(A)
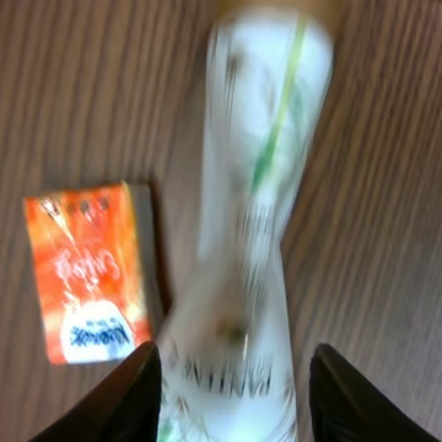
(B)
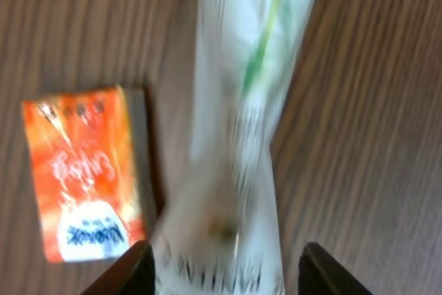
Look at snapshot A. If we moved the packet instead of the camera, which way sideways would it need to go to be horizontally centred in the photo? right
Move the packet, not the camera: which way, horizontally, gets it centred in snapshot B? right
